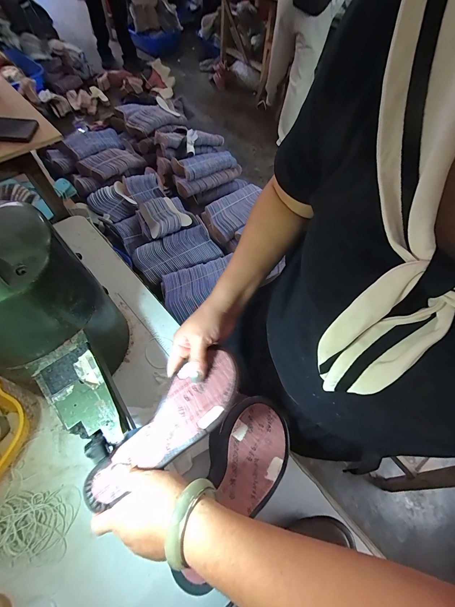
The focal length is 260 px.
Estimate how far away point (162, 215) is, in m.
1.385
